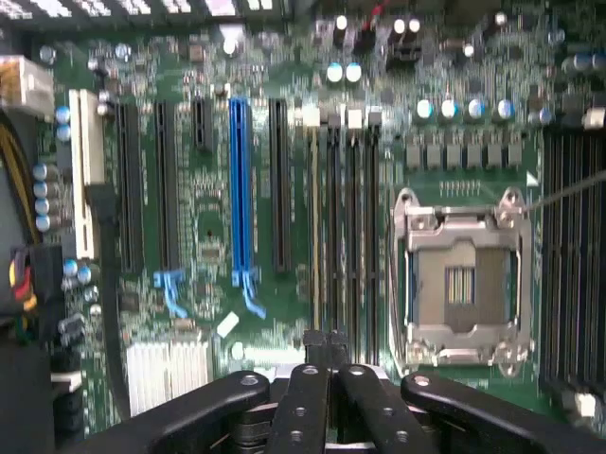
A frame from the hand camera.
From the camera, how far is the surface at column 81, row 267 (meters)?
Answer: Somewhere near 0.20 m.
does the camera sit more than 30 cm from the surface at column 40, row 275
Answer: No.
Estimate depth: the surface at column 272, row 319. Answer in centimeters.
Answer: 21 cm, roughly.
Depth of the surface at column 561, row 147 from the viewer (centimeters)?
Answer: Close to 19 cm.
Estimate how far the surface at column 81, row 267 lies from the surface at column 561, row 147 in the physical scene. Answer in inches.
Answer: Around 10 in.
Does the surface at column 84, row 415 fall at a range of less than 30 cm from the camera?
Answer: Yes.
